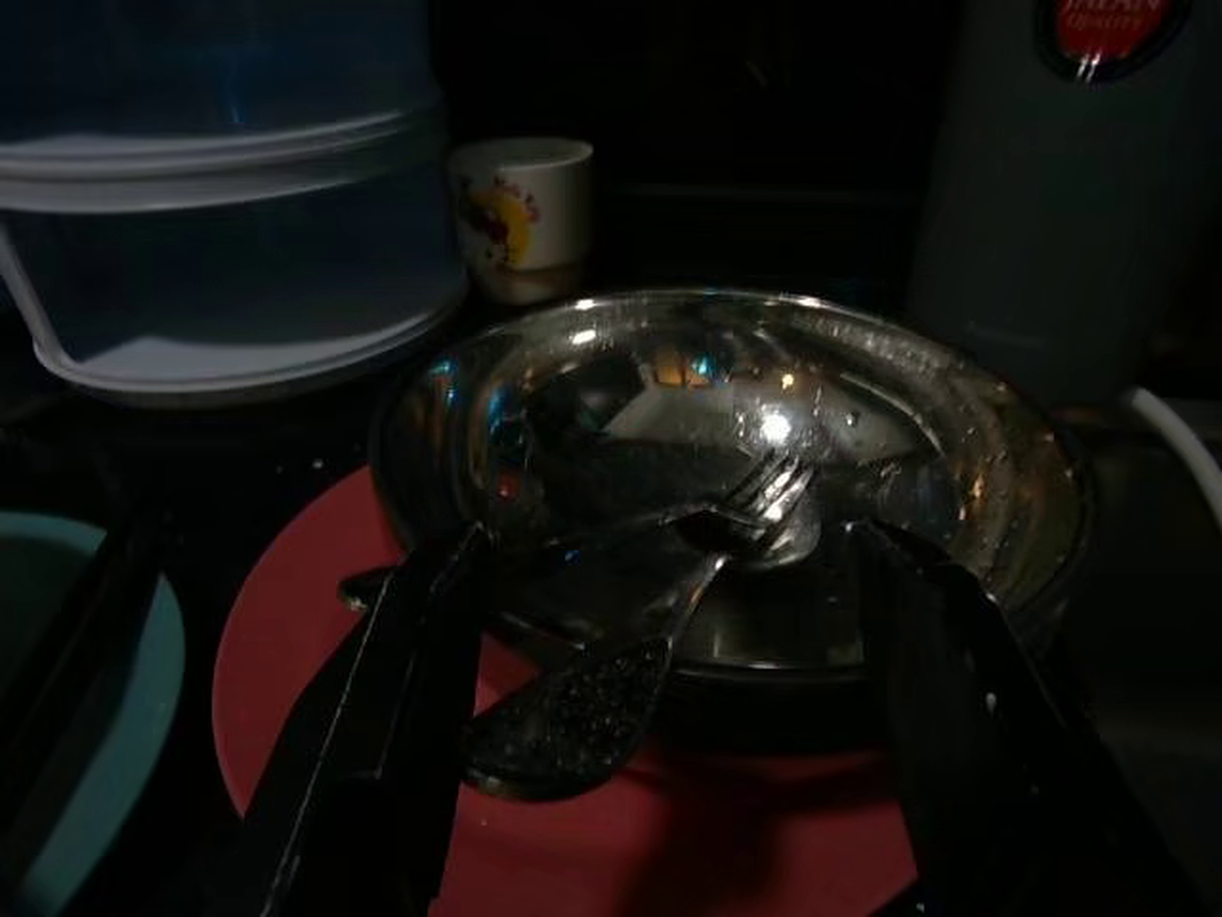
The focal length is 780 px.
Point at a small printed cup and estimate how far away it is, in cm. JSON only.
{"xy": [522, 213], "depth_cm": 43.0}
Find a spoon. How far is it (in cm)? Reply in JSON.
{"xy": [611, 660], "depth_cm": 10.6}
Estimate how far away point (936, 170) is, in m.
0.346
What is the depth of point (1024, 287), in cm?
32.9
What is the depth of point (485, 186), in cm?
42.5
